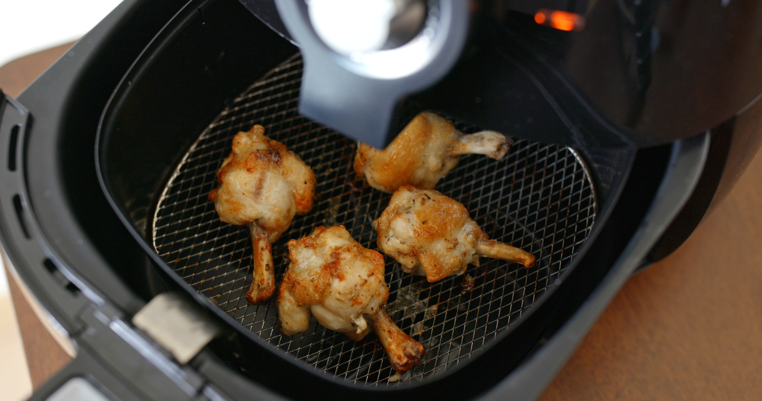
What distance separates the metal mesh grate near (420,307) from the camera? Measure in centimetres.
30.6 centimetres
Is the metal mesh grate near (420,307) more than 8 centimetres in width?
yep
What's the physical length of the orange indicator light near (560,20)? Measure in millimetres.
16 millimetres
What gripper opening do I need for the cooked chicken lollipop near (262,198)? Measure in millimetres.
48 millimetres
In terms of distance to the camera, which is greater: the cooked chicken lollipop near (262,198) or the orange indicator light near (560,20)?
the cooked chicken lollipop
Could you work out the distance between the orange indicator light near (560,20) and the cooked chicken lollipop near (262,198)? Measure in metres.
0.151 metres
